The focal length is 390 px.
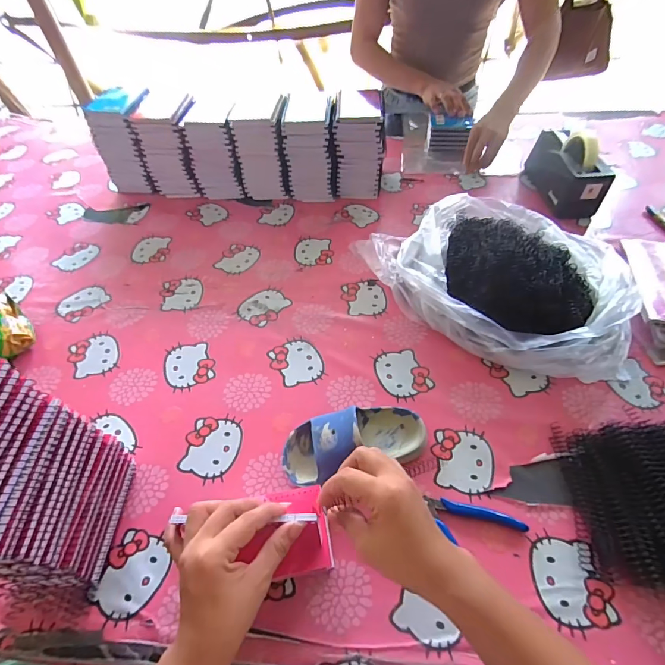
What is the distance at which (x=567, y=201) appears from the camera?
0.748m

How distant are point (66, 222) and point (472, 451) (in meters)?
0.914

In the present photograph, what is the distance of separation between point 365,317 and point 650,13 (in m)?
1.726

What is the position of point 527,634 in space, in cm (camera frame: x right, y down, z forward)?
(13.8, 21.4, 27.5)

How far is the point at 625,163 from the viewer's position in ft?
2.936

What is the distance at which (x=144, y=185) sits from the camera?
34.08 inches

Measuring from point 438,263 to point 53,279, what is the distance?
69.5 cm

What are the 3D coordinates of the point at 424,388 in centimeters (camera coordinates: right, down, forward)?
(13.0, 7.9, 54.9)

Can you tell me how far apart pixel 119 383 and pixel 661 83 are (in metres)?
2.089

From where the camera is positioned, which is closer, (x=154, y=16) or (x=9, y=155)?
(x=9, y=155)

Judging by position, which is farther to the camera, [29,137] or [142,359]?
[29,137]

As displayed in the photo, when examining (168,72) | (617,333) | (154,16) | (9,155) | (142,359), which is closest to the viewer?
(617,333)

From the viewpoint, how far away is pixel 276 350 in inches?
23.69

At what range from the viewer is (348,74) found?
59.92 inches

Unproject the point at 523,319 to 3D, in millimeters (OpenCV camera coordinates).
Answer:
(255, -18, 518)

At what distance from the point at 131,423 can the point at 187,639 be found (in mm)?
319

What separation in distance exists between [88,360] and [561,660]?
0.659m

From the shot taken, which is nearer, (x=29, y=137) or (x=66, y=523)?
(x=66, y=523)

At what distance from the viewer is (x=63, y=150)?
3.429 feet

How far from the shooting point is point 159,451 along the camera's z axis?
1.661 feet

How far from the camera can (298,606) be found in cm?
39.6

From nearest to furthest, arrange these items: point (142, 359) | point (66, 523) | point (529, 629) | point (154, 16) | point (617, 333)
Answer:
1. point (529, 629)
2. point (66, 523)
3. point (617, 333)
4. point (142, 359)
5. point (154, 16)

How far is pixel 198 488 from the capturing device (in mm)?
475
